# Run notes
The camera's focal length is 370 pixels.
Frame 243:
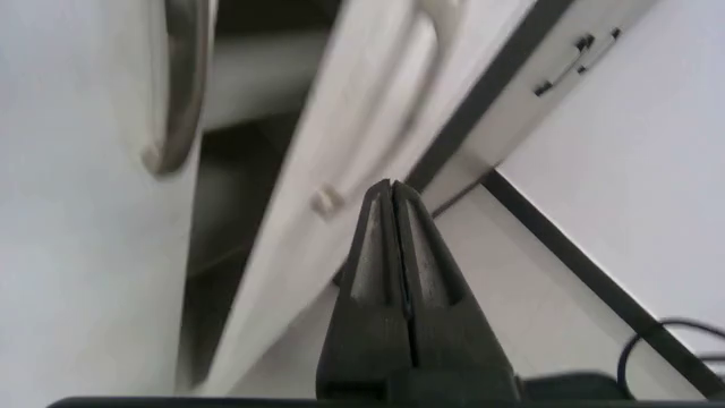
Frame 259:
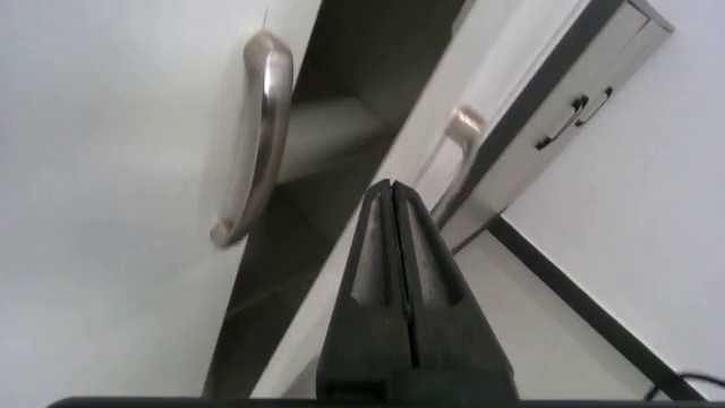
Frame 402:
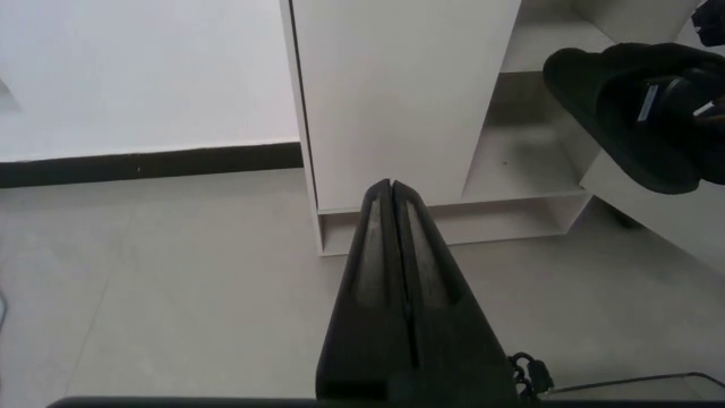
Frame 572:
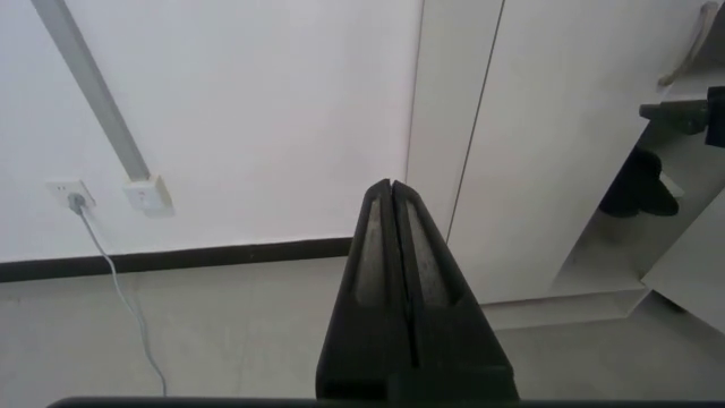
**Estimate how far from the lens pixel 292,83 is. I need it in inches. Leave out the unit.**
25.1

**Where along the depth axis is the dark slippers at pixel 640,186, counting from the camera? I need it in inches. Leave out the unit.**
25.6

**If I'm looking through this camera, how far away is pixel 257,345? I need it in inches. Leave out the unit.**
30.9

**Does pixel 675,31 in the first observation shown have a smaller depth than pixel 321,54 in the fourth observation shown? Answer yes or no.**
no

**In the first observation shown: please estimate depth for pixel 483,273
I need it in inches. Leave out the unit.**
39.2

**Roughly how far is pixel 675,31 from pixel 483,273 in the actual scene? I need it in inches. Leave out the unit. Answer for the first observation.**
26.6

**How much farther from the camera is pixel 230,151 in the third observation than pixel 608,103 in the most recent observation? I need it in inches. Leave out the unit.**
12.7

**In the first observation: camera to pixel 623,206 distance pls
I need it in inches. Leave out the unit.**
37.4

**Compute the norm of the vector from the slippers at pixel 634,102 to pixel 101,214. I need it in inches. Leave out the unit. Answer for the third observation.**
33.9

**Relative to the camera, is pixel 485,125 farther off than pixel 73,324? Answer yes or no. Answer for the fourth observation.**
no

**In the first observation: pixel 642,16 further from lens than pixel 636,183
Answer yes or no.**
no

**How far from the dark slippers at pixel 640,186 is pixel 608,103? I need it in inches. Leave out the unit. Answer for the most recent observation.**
12.4

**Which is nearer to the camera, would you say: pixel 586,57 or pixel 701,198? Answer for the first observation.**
pixel 586,57

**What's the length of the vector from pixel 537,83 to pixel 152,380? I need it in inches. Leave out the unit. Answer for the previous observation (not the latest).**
33.4

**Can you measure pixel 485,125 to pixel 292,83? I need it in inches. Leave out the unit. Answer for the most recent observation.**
14.1

